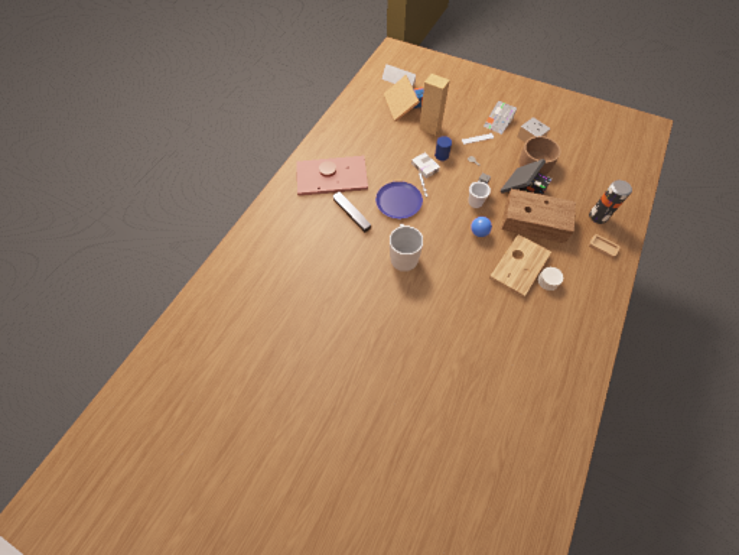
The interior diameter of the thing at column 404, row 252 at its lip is 8.2 cm.
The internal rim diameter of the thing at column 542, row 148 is 9.9 cm.
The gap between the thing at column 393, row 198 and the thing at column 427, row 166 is 5.4 cm.
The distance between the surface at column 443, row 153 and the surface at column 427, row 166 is 6.8 cm.
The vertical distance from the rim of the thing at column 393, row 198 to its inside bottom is 0.8 cm.
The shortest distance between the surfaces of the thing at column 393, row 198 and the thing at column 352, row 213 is 5.5 cm.
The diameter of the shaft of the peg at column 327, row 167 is 5.4 cm.
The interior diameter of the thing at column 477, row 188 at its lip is 5.1 cm.
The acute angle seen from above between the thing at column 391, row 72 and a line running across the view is 30°.
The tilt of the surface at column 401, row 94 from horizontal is 38°.
